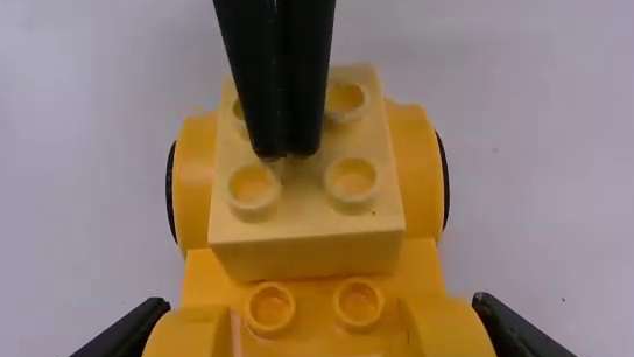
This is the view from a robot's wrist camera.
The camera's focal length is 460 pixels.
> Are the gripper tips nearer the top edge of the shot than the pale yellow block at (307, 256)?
No
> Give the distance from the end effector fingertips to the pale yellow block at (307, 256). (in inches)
Approximately 0.8 in
